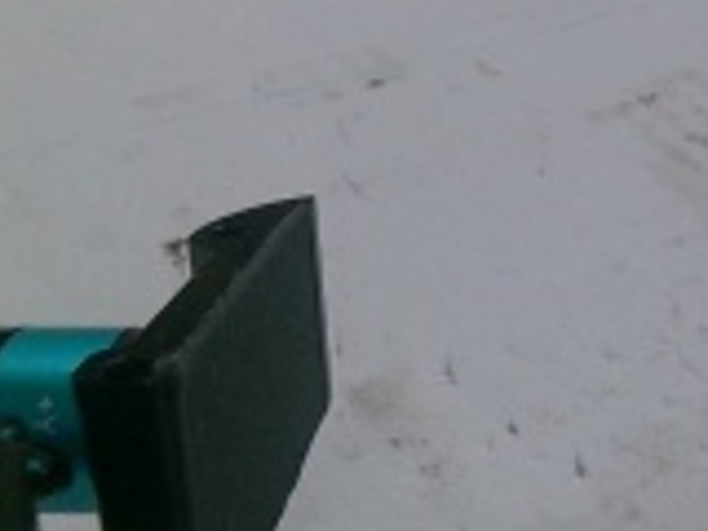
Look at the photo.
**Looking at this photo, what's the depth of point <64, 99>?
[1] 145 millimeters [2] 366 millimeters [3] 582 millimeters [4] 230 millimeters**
4

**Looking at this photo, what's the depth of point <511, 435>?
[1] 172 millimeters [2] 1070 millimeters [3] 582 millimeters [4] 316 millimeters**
1

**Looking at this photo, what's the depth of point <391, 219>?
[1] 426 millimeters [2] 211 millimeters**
2

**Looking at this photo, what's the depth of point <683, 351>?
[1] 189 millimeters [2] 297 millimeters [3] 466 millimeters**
1

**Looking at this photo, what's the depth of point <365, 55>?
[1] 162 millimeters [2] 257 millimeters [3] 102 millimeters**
2

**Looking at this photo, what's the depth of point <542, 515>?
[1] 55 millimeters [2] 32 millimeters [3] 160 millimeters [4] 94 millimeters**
3

